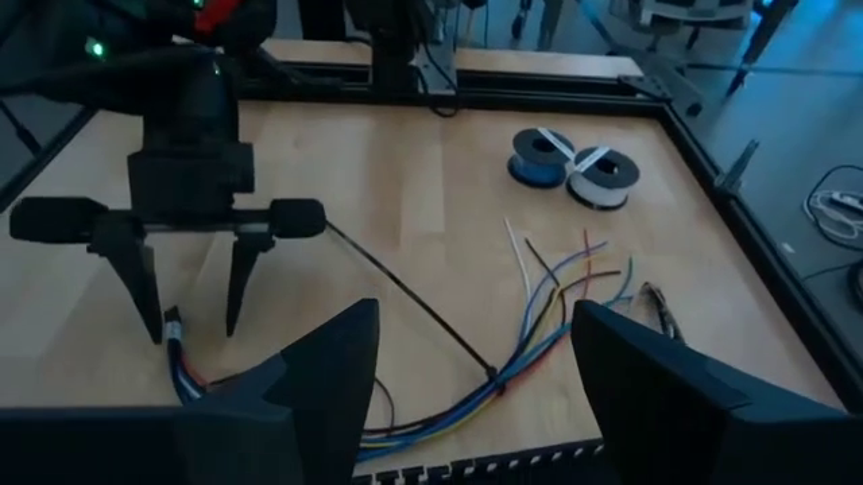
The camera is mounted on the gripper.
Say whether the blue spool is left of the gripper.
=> no
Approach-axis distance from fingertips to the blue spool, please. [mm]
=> 364mm ahead.
